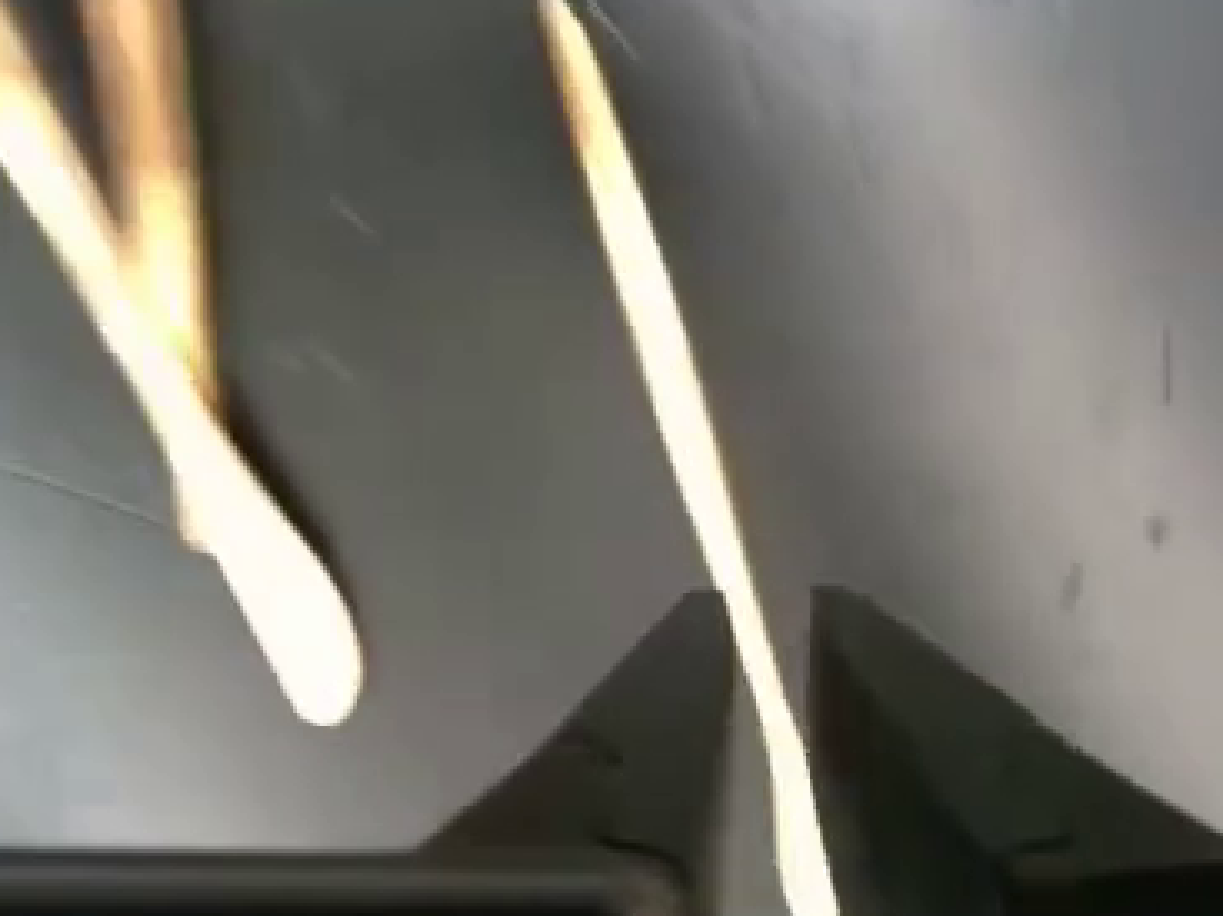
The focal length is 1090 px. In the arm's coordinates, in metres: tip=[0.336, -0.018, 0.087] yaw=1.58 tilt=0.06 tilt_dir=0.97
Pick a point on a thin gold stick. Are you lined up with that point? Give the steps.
Thin gold stick: at (634, 318)
Going straight down, the gripper lands at: (694, 362)
Error right in the picture ≈ -0.010 m
Error up in the picture ≈ 0.008 m
Picture right, in the arm's axes = (cos(yaw), sin(yaw)) = (cos(1.58), sin(1.58)) = (-0.009, 1.000)
Picture up, in the arm's axes = (-sin(yaw), cos(yaw)) = (-1.000, -0.009)
Move = error right · picture right + error up · picture up = -0.010 · (-0.009, 1.000) + 0.008 · (-1.000, -0.009) = (-0.008, -0.010) m
New position = tip + move = (0.336, -0.018) + (-0.008, -0.010) = (0.328, -0.028) m
Distance to move = √((-0.008)² + (-0.010)²) = 0.013 m
Lined up (within 0.02 m)? 0.013 < 0.02, so yes
